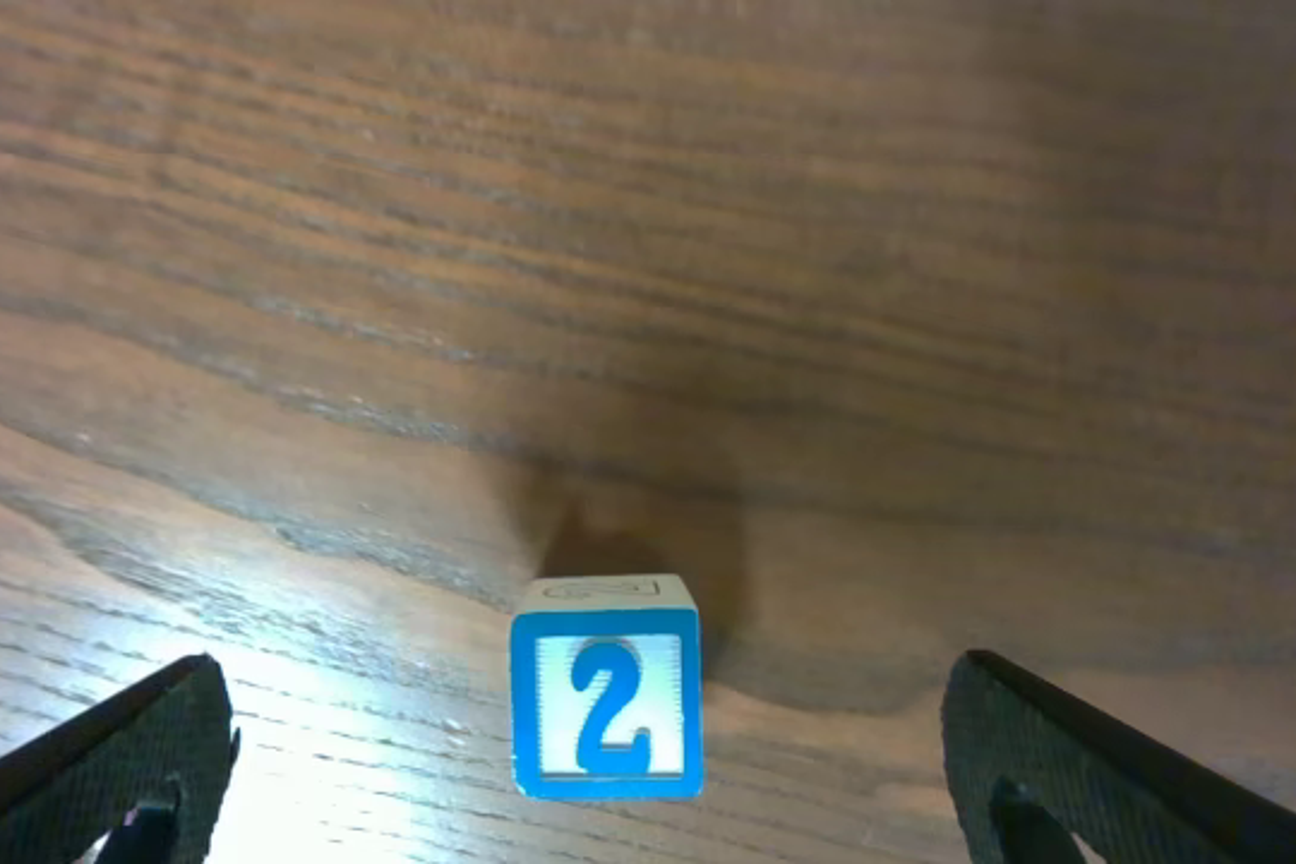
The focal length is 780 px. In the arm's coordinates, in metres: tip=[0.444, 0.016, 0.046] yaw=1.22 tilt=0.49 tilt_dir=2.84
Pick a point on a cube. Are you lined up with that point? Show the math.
Cube: pixel (608, 627)
Spot straight below the gripper: (580, 662)
Error right in the picture ~ 0.004 m
Error up in the picture ~ 0.006 m
Picture right, in the arm's axes = (cos(yaw), sin(yaw)) = (cos(1.22), sin(1.22)) = (0.344, 0.939)
Picture up, in the arm's axes = (-sin(yaw), cos(yaw)) = (-0.939, 0.344)
Move = error right * picture right + error up * picture up = 0.004 * (0.344, 0.939) + 0.006 * (-0.939, 0.344) = (-0.004, 0.006) m
Goal = tip + move = (0.444, 0.016) + (-0.004, 0.006) = (0.440, 0.022) m
Length of the move = sqrt((-0.004)**2 + 0.006**2) = 0.007 m
Lined up (within 0.02 m)? 0.007 < 0.02, so yes
